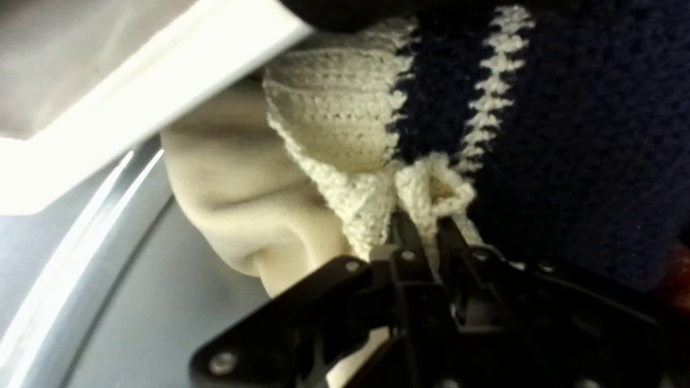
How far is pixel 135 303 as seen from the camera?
26.8cm

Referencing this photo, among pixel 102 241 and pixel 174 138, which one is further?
pixel 102 241

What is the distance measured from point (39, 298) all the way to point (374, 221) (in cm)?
21.0

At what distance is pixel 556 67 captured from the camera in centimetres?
14.3

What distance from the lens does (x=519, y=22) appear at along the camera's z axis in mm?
140

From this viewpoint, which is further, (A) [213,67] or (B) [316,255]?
(B) [316,255]

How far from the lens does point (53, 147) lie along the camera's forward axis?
0.422ft

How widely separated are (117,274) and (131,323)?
0.122 feet

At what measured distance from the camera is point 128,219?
0.250 meters

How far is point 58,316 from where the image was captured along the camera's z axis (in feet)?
0.784

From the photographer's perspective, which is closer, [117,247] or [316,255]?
[316,255]

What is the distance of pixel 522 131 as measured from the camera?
0.156 m

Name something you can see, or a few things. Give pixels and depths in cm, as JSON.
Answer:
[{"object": "smooth beige cloth", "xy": [237, 205], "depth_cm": 19.8}]

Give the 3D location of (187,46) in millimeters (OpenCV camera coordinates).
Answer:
(-41, -38, 101)

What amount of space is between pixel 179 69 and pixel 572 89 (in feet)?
0.437

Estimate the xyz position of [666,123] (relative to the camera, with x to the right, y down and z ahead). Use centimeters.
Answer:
(11.9, -2.7, 14.8)

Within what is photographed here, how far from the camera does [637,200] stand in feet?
0.546

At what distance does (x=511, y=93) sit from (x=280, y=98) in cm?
9.2
